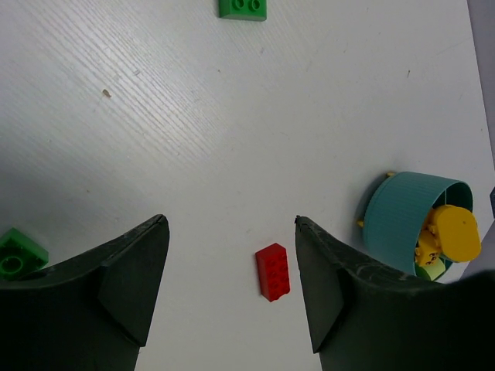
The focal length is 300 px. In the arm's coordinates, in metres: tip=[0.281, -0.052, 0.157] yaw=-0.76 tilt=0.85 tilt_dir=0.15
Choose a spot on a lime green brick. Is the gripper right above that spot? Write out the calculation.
Lime green brick: at (255, 15)
Spot straight below the gripper: (141, 173)
Error right in the picture ≈ 0.102 m
Error up in the picture ≈ 0.136 m
Picture right, in the arm's axes = (cos(yaw), sin(yaw)) = (cos(-0.76), sin(-0.76)) = (0.725, -0.689)
Picture up, in the arm's axes = (-sin(yaw), cos(yaw)) = (0.689, 0.725)
Move = error right × picture right + error up × picture up = 0.102 × (0.725, -0.689) + 0.136 × (0.689, 0.725) = (0.168, 0.028) m
Goal = tip + move = (0.281, -0.052) + (0.168, 0.028) = (0.449, -0.024) m
Distance to move = √(0.168² + 0.028²) = 0.170 m
Lined up (within 0.02 m)? 0.170 ≥ 0.02, so no
